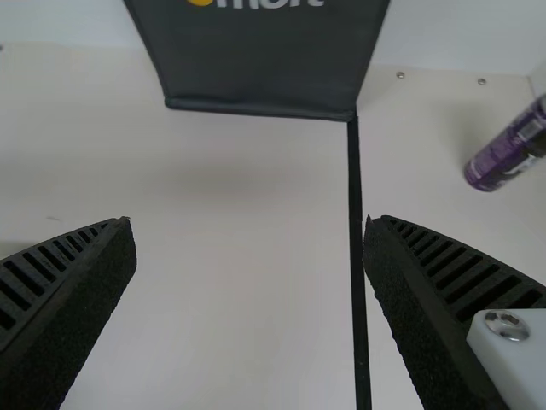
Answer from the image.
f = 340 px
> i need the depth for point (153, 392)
Roughly 370 mm from the viewpoint.
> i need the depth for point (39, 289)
Roughly 77 mm from the viewpoint.
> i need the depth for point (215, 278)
Roughly 423 mm from the viewpoint.
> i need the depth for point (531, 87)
Roughly 569 mm from the viewpoint.
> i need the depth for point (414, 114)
Roughly 538 mm from the viewpoint.
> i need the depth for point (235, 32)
Roughly 393 mm from the viewpoint.
